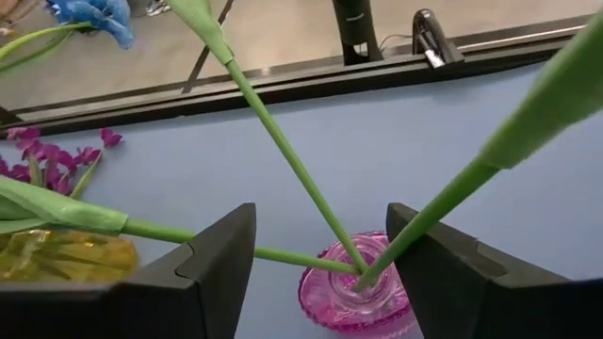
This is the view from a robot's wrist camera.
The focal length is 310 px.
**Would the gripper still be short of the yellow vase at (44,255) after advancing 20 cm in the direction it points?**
No.

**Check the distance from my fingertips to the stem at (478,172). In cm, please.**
5.8 cm.

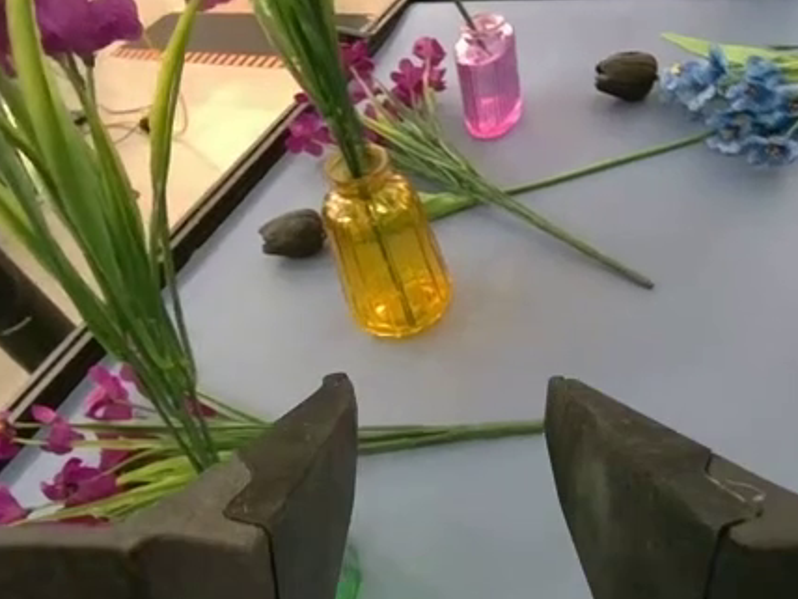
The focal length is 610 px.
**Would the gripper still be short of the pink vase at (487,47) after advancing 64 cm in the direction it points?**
No.

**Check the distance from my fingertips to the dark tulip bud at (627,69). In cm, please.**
43.1 cm.

